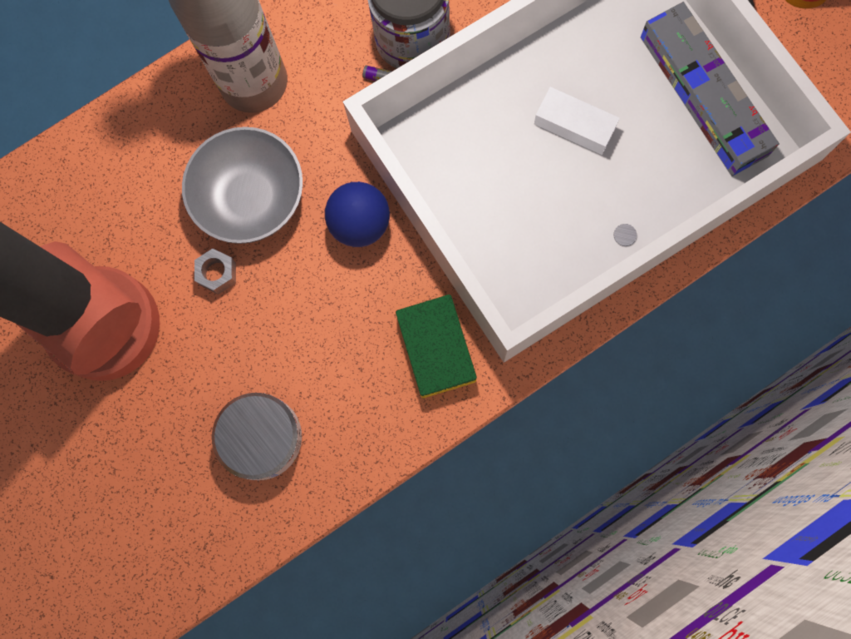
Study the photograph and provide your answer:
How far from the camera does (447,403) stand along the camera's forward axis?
957 mm

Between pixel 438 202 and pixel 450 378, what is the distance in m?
0.19

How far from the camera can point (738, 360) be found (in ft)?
5.76

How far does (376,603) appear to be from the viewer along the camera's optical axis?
1692 mm

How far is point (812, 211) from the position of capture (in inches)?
71.09

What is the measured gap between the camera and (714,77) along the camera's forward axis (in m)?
0.97

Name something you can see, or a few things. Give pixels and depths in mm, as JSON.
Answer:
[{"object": "nut", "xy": [211, 260], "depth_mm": 982}, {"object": "block", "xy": [576, 121], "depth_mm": 983}]

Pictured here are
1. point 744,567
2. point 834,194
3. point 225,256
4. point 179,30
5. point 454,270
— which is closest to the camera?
point 744,567

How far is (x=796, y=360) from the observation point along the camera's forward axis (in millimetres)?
1750

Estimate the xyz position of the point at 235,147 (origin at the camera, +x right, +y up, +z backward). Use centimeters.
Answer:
(-20.2, 18.2, -100.2)

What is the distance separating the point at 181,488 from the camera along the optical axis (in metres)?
0.95

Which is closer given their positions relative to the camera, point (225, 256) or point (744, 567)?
point (744, 567)

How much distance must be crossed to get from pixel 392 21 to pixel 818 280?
46.00 inches

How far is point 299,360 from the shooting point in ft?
3.19

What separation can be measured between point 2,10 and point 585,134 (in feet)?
4.90

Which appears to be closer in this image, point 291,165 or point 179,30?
point 291,165

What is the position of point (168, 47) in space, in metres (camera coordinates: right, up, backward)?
(-0.524, 0.553, -1.922)

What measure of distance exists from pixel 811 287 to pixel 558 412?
0.53 meters
